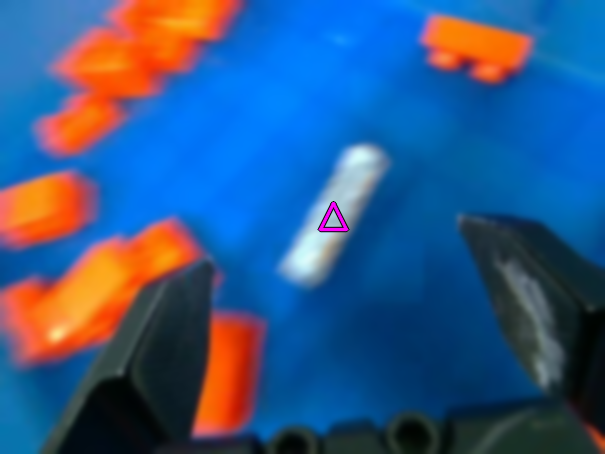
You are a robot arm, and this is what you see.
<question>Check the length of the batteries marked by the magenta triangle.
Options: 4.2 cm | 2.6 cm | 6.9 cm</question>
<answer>6.9 cm</answer>
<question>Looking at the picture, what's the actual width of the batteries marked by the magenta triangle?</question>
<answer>2.0 cm</answer>
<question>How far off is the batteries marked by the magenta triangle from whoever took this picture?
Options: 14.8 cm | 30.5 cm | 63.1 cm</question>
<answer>14.8 cm</answer>
